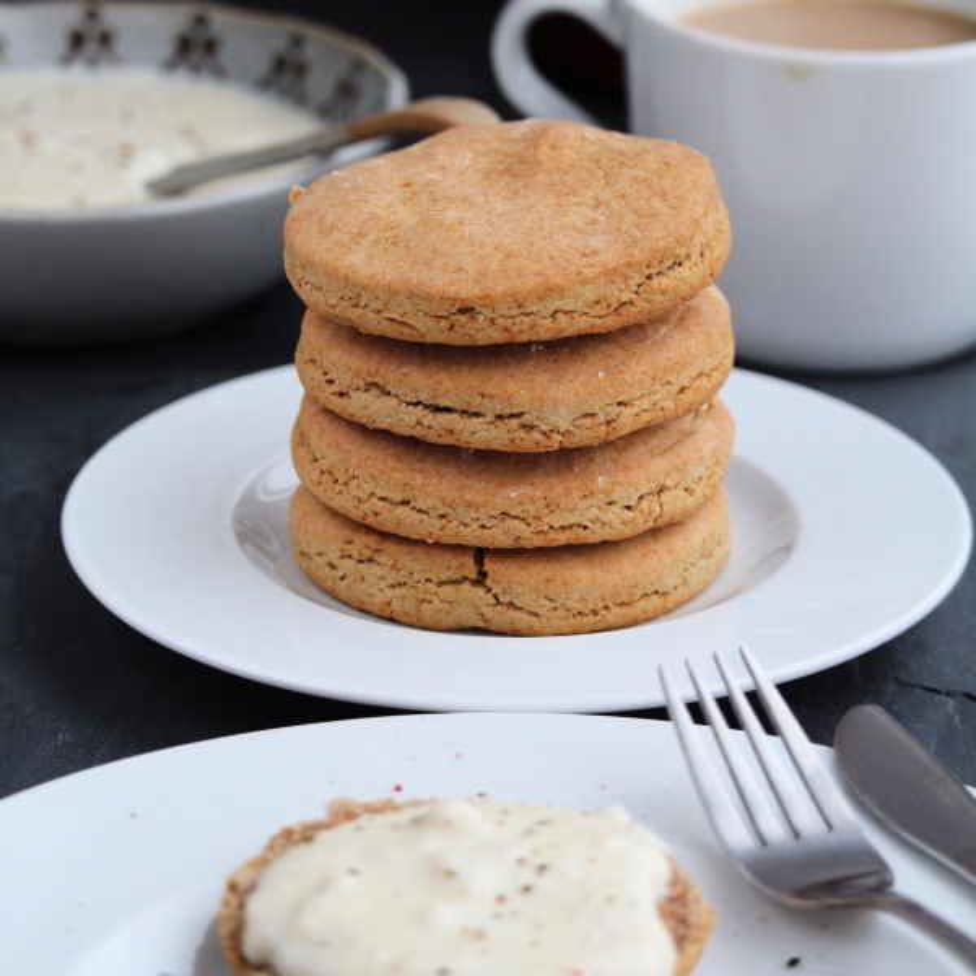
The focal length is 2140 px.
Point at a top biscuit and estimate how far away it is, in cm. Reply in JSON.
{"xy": [509, 235], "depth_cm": 34.6}
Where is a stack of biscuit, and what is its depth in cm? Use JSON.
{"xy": [514, 379], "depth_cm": 34.6}
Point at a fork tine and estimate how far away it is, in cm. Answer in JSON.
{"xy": [770, 760], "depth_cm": 30.2}
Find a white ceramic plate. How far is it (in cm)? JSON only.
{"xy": [277, 628], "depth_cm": 35.1}
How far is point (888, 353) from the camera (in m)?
0.492
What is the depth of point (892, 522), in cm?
38.7
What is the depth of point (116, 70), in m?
0.614
